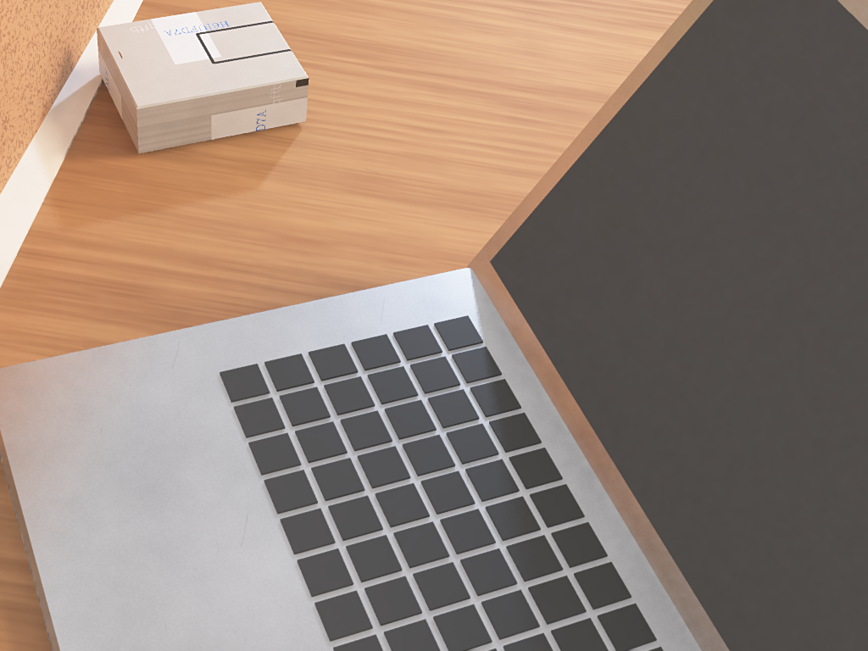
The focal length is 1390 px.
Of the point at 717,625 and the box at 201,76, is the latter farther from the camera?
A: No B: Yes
B
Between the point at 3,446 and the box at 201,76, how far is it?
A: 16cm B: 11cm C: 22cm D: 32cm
C
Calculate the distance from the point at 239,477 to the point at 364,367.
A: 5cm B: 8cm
B
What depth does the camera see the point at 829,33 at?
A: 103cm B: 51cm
B
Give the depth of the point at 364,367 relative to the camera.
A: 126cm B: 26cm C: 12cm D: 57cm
D
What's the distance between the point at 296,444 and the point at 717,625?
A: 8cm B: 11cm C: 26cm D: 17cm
D
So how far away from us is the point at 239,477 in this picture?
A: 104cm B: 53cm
B
